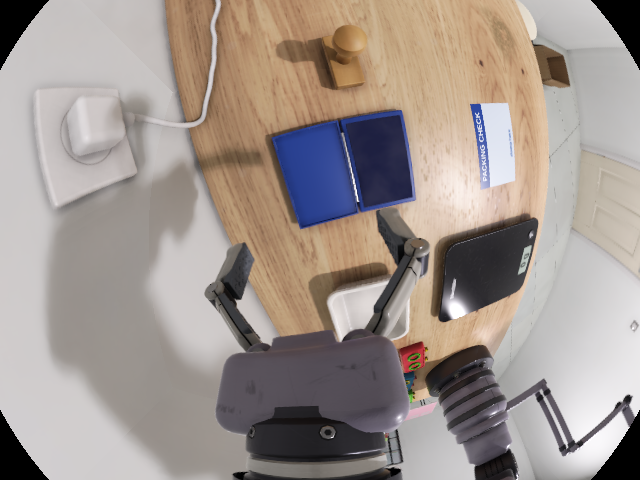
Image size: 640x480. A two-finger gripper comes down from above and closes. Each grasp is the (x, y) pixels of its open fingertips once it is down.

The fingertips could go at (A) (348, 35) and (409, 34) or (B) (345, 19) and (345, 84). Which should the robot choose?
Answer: B

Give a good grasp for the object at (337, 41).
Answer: [[320, 43], [373, 58]]

